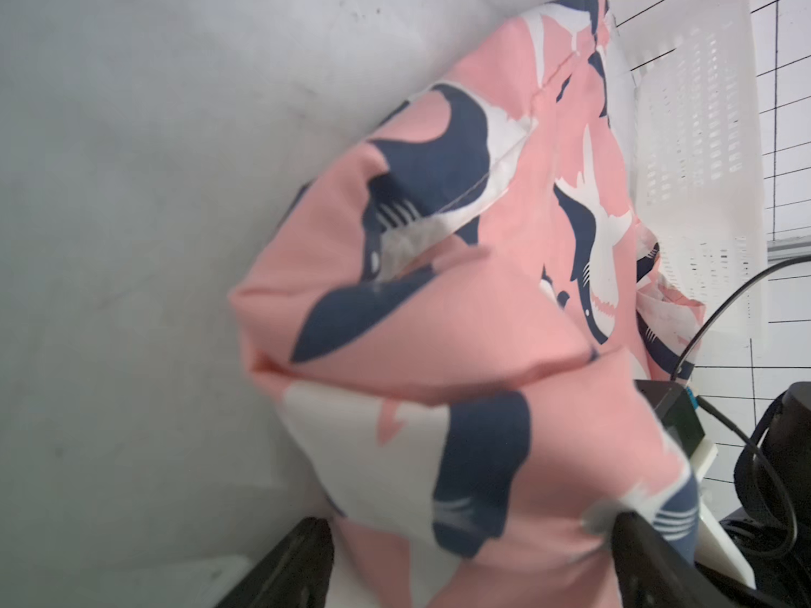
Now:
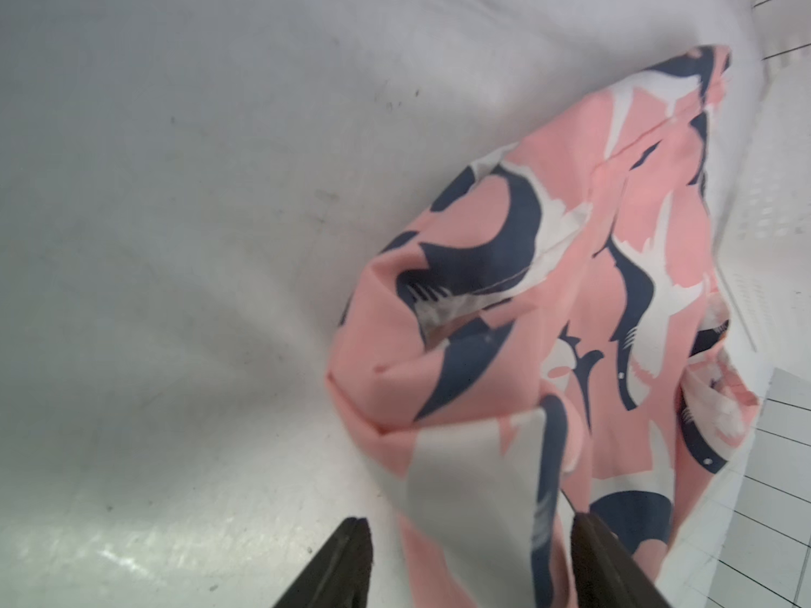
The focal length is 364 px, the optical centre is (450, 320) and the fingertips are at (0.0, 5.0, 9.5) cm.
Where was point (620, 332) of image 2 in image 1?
[577, 270]
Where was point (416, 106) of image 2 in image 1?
[378, 25]
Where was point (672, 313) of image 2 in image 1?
[614, 244]
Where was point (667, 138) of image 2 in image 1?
[576, 72]
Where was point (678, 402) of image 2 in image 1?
[639, 325]
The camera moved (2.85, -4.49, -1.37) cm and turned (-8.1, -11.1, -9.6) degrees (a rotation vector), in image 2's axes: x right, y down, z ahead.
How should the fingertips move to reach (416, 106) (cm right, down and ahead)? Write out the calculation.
Match in image 1: (378, 25)
Lens distortion: small
Without the rotation = (378, 25) rotated by (8.1, 11.1, 9.6) degrees = (505, -72)
Shift in y = -72 − 106 = -178 px
Pixels from centre = -72 − 320 = -392 px
Depth = (focal length × move down − pixels from centre × move ahead) / shift = (364 × (-4.49) − (-392) × (-1.37)) / (-178) = (-1634.36 − 537.04) / (-178) = -2171.4 / (-178) = 12.2 cm
Right of the camera ≈ -1.2 cm
Down from the camera ≈ -6.7 cm
From the fingertips = (right, down, depth) − fingertips = (-1.2, -6.7, 12.2) − (0.0, 5.0, 9.5) = (-1.2, -11.7, 2.7) cm
Would the fingertips close on that exact spot? no
